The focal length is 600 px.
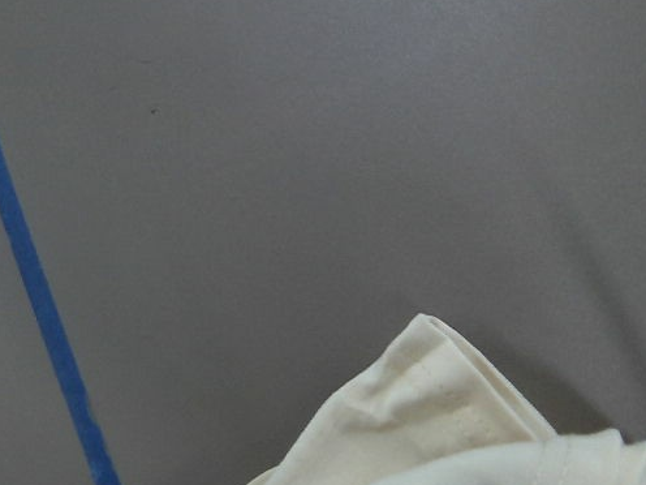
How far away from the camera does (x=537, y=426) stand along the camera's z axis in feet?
0.668

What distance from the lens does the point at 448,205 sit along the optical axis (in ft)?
0.737

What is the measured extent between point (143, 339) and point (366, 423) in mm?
93

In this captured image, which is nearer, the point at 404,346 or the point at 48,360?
the point at 404,346

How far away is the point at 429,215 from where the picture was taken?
0.739 feet

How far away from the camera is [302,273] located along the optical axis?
0.231 m

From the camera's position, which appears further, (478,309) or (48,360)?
(48,360)

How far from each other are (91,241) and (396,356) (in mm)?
131

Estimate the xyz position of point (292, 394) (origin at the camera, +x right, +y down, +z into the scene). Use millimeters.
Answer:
(-12, 57, 228)

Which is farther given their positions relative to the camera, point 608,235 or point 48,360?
point 48,360

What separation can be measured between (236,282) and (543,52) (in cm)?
14.3

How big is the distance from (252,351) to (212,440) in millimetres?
37

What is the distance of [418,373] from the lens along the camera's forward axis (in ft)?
0.697

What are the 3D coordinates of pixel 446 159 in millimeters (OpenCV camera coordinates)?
(46, -31, 226)

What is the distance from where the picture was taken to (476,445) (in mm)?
208

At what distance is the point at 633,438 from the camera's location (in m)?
0.210

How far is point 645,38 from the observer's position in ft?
0.719

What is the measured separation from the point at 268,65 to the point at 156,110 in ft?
0.163

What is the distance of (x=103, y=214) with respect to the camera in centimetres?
24.4

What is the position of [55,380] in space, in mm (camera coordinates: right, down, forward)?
(-109, 56, 242)

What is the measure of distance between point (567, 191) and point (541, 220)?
0.55 inches
